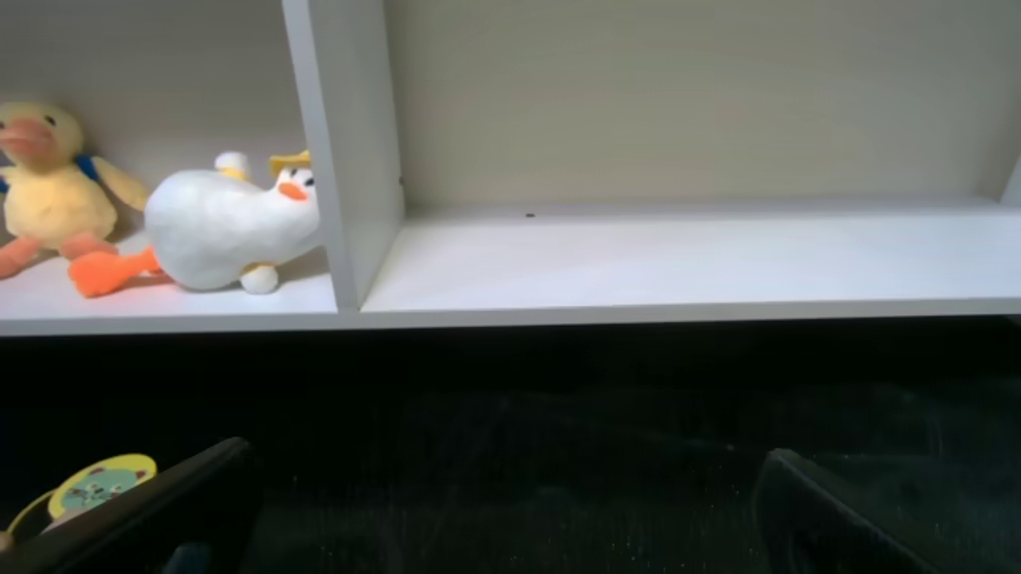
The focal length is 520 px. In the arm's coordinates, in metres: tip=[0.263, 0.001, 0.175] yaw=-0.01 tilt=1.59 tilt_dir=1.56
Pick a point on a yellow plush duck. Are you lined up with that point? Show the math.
Yellow plush duck: pixel (58, 208)
Where the gripper would land if it went straight down: below the picture
Offset right in the picture ≈ -0.338 m
Offset up in the picture ≈ 0.285 m
Picture right, in the arm's axes = (cos(yaw), sin(yaw)) = (cos(-0.01), sin(-0.01)) = (1.000, -0.010)
Picture up, in the arm's axes = (-sin(yaw), cos(yaw)) = (0.010, 1.000)
Move = offset right × picture right + offset up × picture up = -0.338 × (1.000, -0.010) + 0.285 × (0.010, 1.000) = (-0.335, 0.288) m
New position = tip + move = (0.263, 0.001) + (-0.335, 0.288) = (-0.072, 0.289) m
Distance to move = √((-0.335)² + 0.288²) = 0.442 m
Lined up (within 0.02 m)? 0.442 ≥ 0.02, so no
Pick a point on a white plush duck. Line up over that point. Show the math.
White plush duck: pixel (228, 230)
Where the gripper would land if it went straight down: below the picture
Offset right in the picture ≈ -0.177 m
Offset up in the picture ≈ 0.222 m
Picture right, in the arm's axes = (cos(yaw), sin(yaw)) = (cos(-0.01), sin(-0.01)) = (1.000, -0.010)
Picture up, in the arm's axes = (-sin(yaw), cos(yaw)) = (0.010, 1.000)
Move = offset right × picture right + offset up × picture up = -0.177 × (1.000, -0.010) + 0.222 × (0.010, 1.000) = (-0.175, 0.224) m
New position = tip + move = (0.263, 0.001) + (-0.175, 0.224) = (0.088, 0.225) m
Distance to move = √((-0.175)² + 0.224²) = 0.284 m
Lined up already (within 0.02 m)? 0.284 ≥ 0.02, so no
